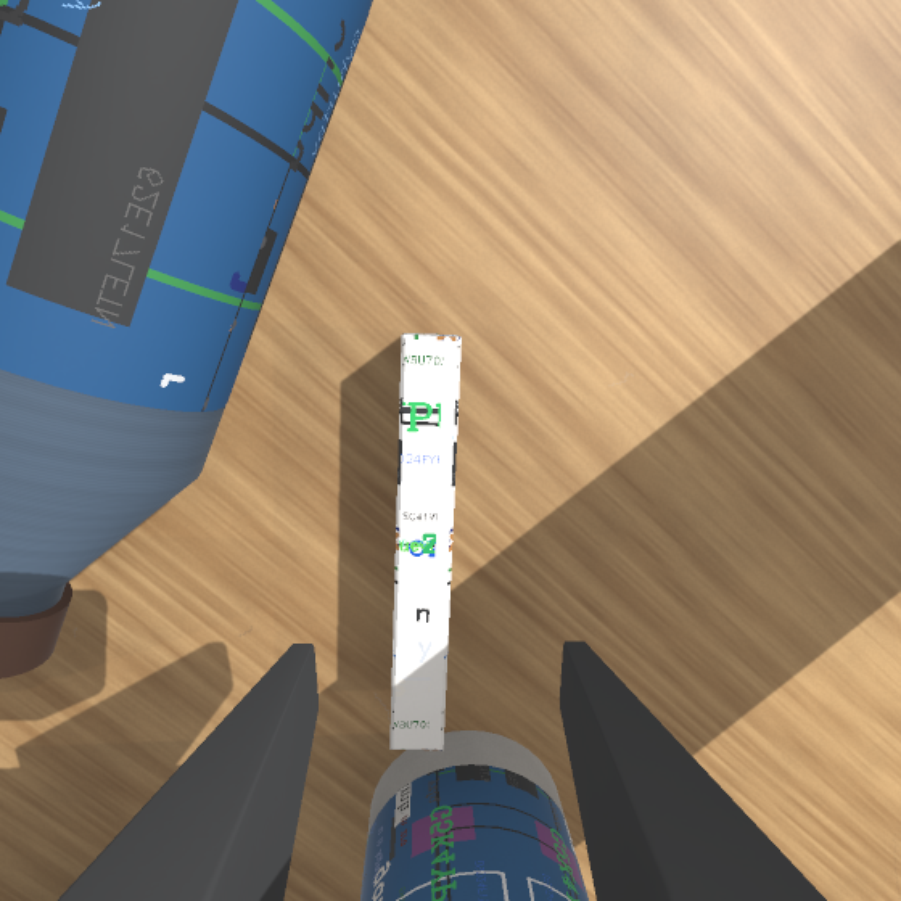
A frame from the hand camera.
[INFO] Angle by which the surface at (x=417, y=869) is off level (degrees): 90
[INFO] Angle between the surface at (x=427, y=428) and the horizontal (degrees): 0
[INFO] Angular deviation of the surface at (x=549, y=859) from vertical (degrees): 0
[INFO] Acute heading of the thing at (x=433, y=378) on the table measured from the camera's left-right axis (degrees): 88
